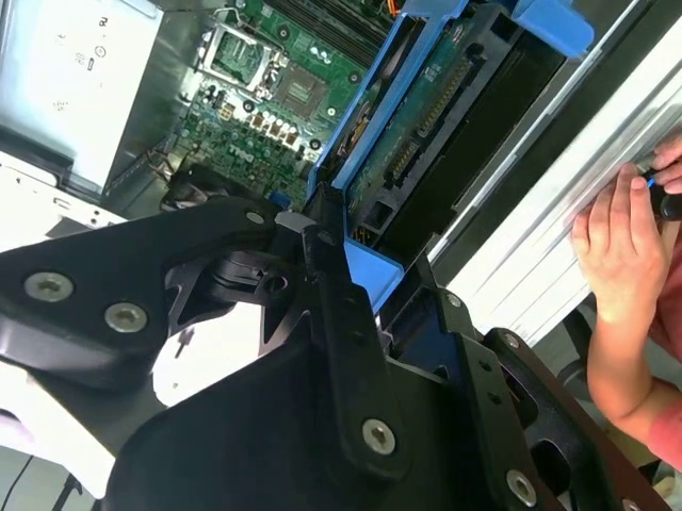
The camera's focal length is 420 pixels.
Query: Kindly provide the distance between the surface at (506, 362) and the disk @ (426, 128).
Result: ~2.7 inches
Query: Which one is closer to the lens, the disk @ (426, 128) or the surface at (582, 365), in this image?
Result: the disk @ (426, 128)
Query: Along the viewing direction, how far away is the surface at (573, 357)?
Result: ~33.1 inches
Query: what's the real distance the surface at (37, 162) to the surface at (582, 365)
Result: ~32.1 inches
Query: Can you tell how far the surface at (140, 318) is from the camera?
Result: ~2.7 inches
